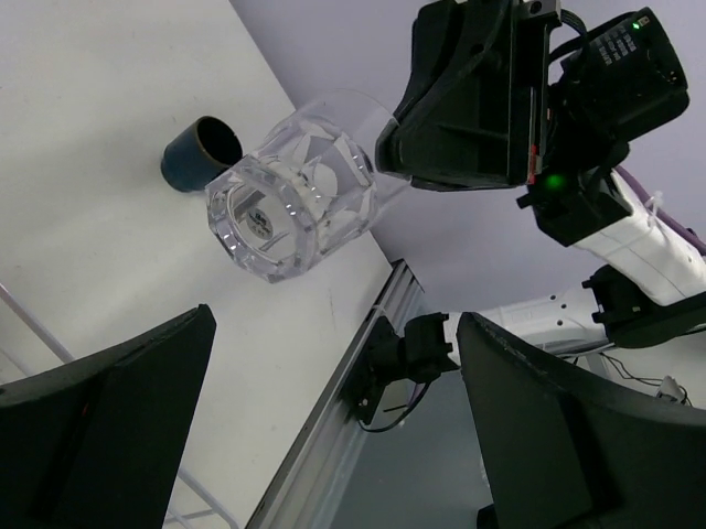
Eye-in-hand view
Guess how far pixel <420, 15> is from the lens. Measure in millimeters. 235 mm
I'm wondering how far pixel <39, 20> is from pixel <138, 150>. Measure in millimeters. 151 mm
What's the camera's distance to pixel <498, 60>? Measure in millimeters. 214 mm
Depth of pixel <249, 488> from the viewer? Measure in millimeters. 450 mm
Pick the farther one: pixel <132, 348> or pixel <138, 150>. pixel <138, 150>
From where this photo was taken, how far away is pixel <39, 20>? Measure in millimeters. 435 mm
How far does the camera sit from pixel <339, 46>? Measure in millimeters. 750 mm
